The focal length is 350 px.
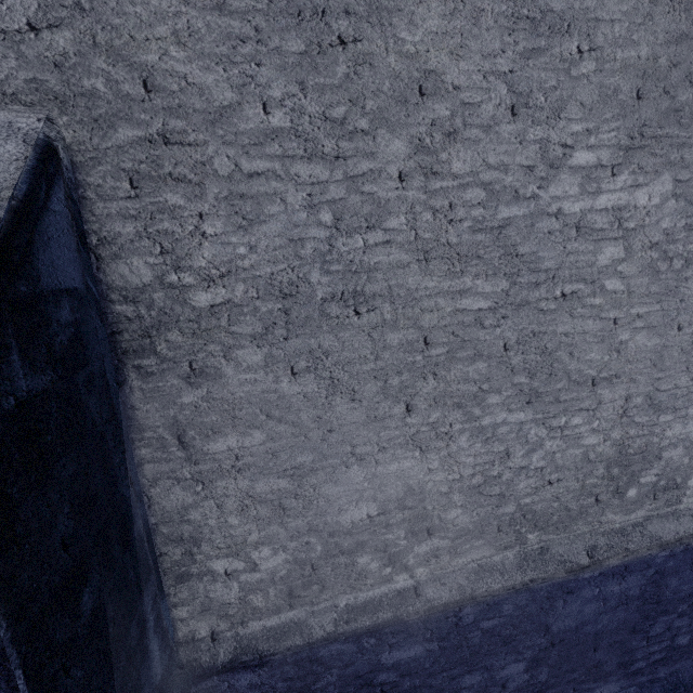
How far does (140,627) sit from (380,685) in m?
2.06

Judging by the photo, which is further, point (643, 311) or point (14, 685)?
point (643, 311)

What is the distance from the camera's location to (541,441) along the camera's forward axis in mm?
2908

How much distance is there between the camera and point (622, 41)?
92.7 inches

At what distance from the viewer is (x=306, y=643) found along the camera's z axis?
8.76ft

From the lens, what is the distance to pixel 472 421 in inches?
108

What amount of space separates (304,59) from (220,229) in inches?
43.6

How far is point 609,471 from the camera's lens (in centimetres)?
311

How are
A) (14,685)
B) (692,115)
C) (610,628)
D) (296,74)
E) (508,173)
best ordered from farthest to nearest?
(610,628) > (692,115) > (508,173) > (296,74) > (14,685)

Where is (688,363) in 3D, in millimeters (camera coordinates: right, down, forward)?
(2985, 147, 3027)

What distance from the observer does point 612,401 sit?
2.96 m

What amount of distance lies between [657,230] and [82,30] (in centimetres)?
399

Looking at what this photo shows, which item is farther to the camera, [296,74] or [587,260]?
[587,260]

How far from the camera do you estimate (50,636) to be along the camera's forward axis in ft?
4.65

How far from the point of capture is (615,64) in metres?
2.38

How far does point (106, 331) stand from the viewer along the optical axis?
7.00ft

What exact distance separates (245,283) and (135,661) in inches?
92.7

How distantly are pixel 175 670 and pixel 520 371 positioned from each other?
11.0 ft

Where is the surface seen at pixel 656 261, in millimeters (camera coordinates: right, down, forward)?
(2469, -677, 2758)

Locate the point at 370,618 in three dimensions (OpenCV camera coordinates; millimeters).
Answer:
(195, 2178, 2771)

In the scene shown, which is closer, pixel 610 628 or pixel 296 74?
pixel 296 74

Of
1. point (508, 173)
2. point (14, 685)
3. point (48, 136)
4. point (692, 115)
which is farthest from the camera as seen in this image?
point (692, 115)

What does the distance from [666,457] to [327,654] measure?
3.44 metres
